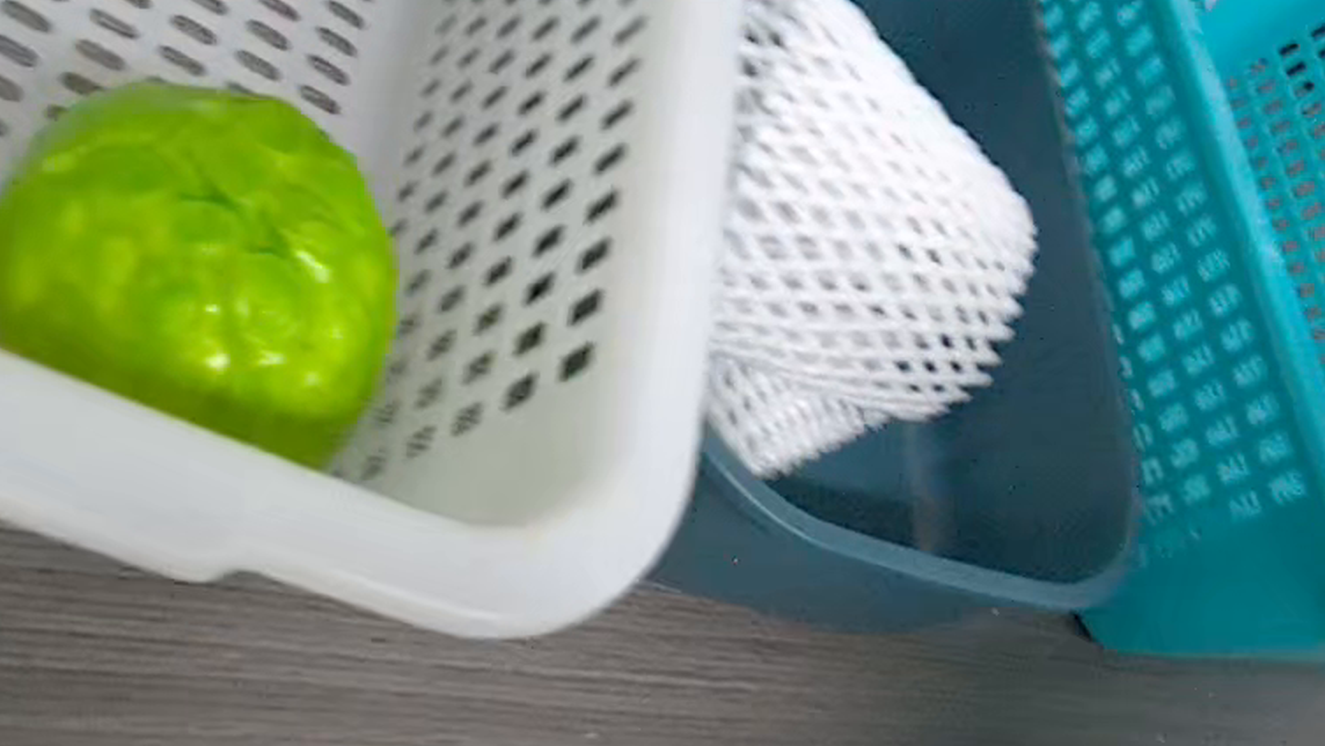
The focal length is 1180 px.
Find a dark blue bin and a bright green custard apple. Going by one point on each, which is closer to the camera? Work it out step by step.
Dark blue bin: pixel (977, 511), depth ≈ 34.6 cm
Bright green custard apple: pixel (192, 254), depth ≈ 18.6 cm
Comparison: 18.6 < 34.6
Closer to the camera: bright green custard apple
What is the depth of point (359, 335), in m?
0.199
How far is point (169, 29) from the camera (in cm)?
27.8
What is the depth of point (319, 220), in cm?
19.5
